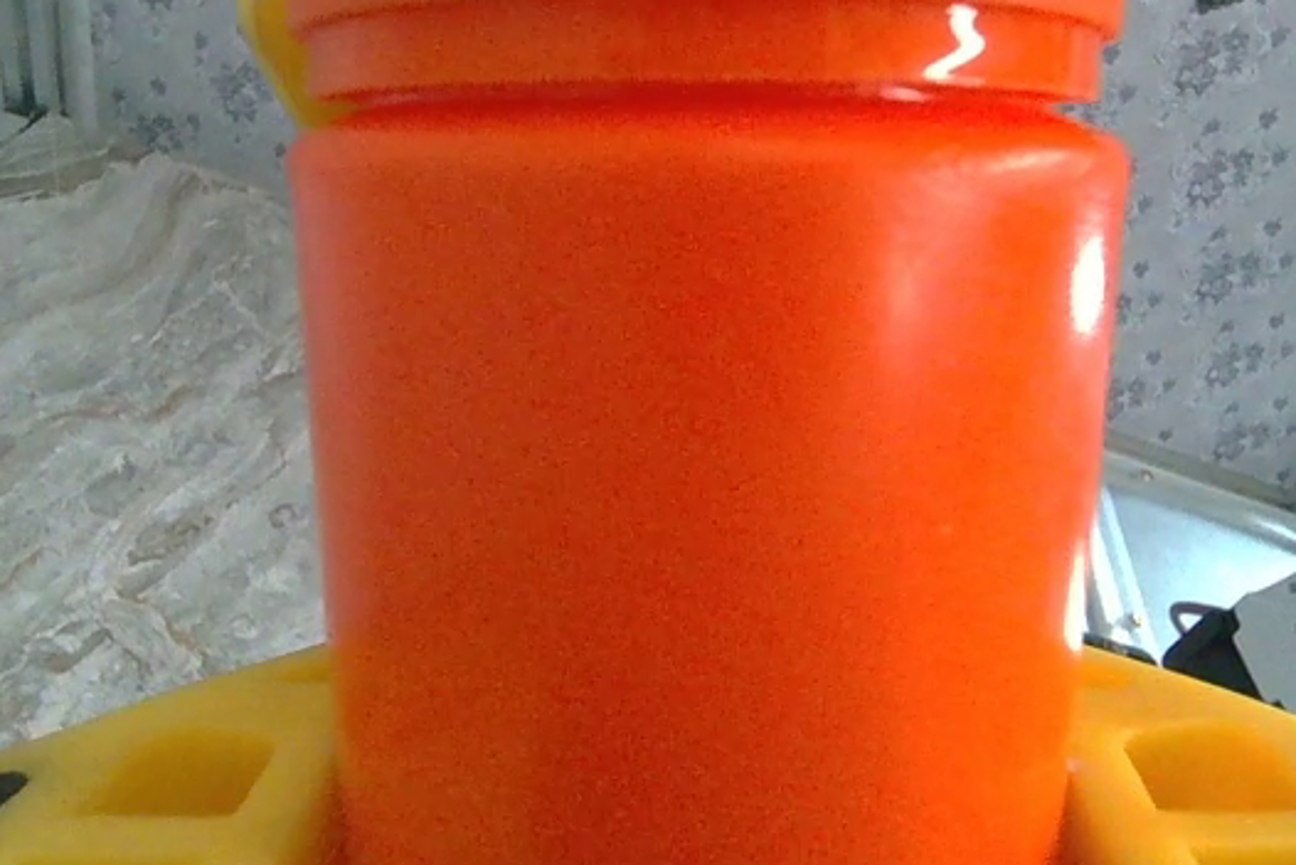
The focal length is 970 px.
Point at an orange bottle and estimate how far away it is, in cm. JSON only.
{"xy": [710, 235], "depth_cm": 4.7}
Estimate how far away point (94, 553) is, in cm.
44.0
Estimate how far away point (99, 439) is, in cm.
48.0
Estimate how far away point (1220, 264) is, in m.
0.685
